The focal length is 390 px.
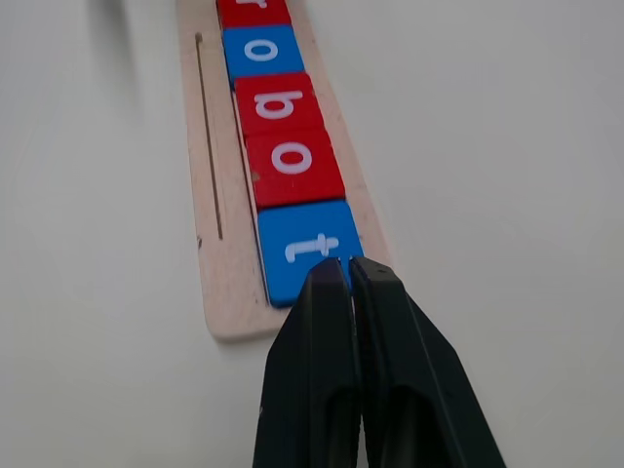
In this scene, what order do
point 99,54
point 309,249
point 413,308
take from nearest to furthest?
point 413,308 → point 309,249 → point 99,54

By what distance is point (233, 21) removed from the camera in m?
0.170

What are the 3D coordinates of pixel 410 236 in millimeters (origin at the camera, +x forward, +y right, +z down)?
(142, 38, 1)

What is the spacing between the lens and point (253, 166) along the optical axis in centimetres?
13.6

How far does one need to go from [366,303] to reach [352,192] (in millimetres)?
70

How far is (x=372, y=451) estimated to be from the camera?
0.227 ft

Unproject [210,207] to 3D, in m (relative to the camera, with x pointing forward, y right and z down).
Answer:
(0.131, -0.033, -0.009)

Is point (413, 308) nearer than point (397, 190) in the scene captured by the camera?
Yes

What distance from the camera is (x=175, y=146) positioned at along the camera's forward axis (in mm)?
150

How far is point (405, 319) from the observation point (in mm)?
72

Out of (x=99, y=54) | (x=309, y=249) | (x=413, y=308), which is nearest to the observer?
(x=413, y=308)

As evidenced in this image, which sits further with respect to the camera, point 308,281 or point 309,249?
point 309,249

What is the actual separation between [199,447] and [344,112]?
0.135 m

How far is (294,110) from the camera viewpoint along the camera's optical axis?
14.9 cm

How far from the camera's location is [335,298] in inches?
2.97

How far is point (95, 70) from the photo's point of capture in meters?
0.164

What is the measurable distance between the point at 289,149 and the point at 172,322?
7.2 centimetres

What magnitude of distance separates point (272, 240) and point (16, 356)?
0.277ft

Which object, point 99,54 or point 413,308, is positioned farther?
point 99,54

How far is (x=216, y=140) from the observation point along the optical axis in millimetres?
146

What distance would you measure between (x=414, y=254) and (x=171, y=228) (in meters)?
0.087

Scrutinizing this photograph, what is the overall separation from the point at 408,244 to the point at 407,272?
1.1cm

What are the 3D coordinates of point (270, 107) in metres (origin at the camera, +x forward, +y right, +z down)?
(0.149, -0.014, -0.049)
